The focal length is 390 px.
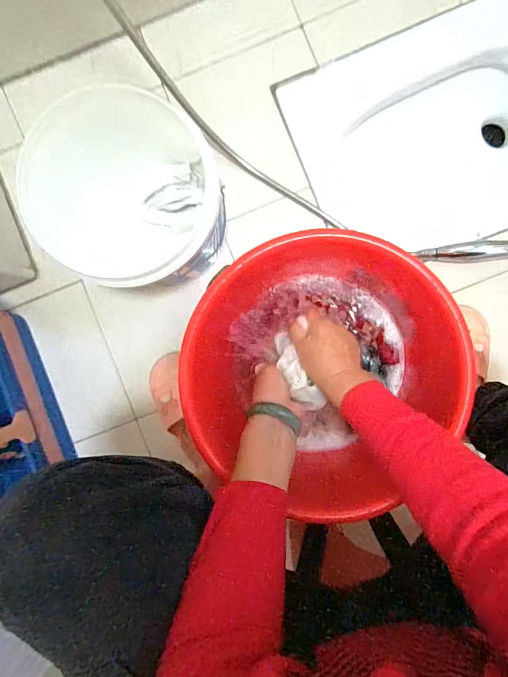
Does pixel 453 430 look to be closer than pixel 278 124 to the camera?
Yes

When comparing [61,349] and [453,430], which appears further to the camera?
[61,349]

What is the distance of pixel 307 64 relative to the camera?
707mm

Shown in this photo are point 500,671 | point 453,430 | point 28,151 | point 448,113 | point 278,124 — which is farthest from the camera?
point 448,113

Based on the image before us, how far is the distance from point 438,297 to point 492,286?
1.192ft

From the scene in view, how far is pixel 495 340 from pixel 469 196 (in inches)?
11.77

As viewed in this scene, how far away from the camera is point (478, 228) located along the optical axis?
0.707 metres

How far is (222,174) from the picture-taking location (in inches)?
27.75

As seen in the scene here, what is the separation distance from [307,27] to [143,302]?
0.615m

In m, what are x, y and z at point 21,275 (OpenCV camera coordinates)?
(-0.443, -0.124, 0.764)

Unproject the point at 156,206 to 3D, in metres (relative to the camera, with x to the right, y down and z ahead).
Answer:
(-0.168, -0.232, 0.674)

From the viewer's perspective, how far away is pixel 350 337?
46.9 cm

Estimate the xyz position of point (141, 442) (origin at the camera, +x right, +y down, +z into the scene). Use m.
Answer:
(-0.216, 0.200, 0.780)

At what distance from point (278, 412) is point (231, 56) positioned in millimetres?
679

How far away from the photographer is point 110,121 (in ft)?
1.948

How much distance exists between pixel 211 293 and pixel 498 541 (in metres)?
0.340

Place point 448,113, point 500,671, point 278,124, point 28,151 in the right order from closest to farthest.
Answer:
point 500,671
point 28,151
point 278,124
point 448,113

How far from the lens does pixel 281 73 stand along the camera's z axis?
712 mm

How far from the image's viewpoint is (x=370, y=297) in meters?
0.592

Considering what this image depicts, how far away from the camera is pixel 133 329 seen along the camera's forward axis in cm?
75.7

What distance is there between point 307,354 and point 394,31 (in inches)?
28.08

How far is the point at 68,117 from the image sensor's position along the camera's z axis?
21.67 inches

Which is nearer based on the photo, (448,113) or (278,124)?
(278,124)
